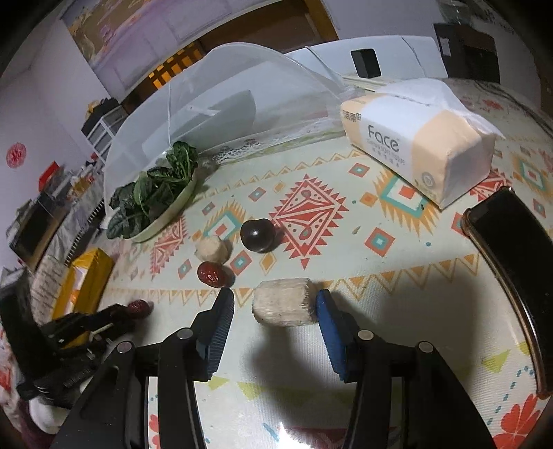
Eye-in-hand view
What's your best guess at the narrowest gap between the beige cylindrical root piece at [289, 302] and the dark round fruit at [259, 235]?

Approximately 4.3 cm

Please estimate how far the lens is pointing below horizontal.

Approximately 42°

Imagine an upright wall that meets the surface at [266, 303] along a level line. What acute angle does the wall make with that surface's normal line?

Approximately 11°

